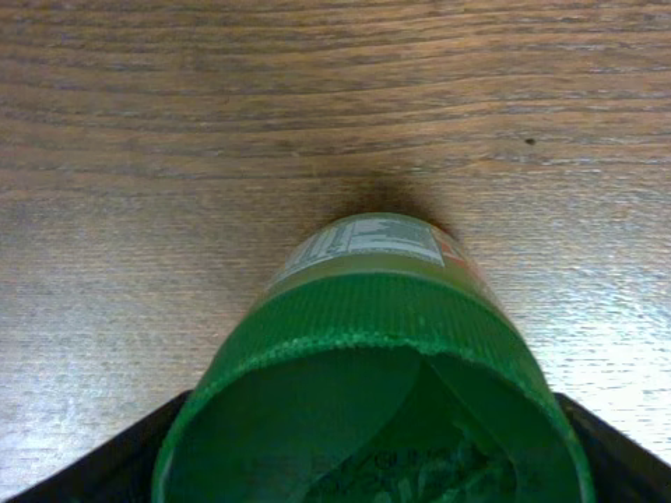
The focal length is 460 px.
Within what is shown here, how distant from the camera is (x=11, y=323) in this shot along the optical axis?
0.163 m

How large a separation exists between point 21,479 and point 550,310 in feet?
0.671

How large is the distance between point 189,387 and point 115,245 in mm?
55

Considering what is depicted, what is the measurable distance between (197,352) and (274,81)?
0.303 ft

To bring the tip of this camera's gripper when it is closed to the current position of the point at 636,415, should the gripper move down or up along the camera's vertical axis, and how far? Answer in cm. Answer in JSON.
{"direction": "down", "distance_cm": 2.2}

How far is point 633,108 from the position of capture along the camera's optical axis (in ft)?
0.400

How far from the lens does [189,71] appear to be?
134 millimetres

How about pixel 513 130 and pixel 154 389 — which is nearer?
pixel 513 130

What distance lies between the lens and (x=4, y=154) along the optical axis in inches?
5.78

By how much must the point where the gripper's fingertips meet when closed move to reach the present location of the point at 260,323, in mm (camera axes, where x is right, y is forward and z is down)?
(-19, -19, -23)

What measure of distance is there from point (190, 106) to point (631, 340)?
15.6 centimetres

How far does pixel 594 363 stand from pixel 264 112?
5.21 inches

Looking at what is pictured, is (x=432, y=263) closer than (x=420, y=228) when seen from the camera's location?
Yes

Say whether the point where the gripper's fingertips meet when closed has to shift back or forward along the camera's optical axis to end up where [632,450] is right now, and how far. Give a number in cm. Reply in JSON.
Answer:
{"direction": "back", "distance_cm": 2.9}

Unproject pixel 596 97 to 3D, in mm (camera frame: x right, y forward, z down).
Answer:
(74, 123, -44)

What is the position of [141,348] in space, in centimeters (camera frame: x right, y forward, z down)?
(-6.6, 16.0, 3.3)

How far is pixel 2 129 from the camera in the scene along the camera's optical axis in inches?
5.69

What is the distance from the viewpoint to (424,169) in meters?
0.133

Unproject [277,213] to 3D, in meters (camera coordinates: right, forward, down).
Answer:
(-0.018, 0.142, -0.012)

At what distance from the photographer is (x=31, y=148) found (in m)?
0.145

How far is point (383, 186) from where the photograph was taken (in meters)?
0.136

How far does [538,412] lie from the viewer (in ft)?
0.215

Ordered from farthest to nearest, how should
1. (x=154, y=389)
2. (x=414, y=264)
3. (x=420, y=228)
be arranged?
(x=154, y=389) > (x=420, y=228) > (x=414, y=264)

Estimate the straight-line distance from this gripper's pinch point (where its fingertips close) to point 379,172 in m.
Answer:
0.071

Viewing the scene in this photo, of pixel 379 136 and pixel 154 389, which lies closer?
pixel 379 136

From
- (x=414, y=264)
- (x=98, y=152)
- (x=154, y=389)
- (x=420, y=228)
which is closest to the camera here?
(x=414, y=264)
